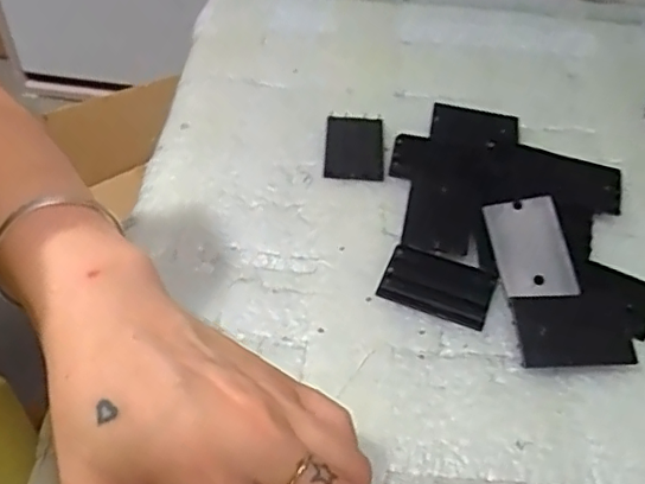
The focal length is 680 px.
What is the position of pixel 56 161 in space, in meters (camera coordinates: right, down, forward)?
(-0.124, -0.037, 0.317)

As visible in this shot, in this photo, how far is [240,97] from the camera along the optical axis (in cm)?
44.5

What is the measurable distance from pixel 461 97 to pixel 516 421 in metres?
0.23

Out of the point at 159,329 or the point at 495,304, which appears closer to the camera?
the point at 159,329

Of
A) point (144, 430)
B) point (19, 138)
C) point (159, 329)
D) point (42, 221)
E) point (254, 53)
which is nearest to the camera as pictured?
point (144, 430)

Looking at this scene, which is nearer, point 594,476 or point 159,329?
point 159,329

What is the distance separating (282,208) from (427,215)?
3.17 inches

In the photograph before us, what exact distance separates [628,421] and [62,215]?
0.26 meters

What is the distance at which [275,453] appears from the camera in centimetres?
22.1

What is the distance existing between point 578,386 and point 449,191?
126 mm

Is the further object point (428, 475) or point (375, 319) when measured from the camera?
point (375, 319)

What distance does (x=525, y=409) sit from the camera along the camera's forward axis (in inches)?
11.95

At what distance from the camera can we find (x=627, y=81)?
489 mm

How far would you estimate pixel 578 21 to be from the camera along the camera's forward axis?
1.675 feet

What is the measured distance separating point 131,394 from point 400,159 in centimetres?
23.6

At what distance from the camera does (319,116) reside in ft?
1.43

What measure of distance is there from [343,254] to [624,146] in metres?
0.20

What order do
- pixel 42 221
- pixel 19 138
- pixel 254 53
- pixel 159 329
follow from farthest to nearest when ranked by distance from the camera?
1. pixel 254 53
2. pixel 19 138
3. pixel 42 221
4. pixel 159 329

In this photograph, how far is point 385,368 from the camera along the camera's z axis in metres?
0.32

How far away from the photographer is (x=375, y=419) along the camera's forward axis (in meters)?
0.30

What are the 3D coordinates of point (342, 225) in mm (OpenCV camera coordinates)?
(11, -9, 374)

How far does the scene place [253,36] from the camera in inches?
19.16

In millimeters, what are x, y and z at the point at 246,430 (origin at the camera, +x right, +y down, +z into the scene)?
(-25, 61, 222)
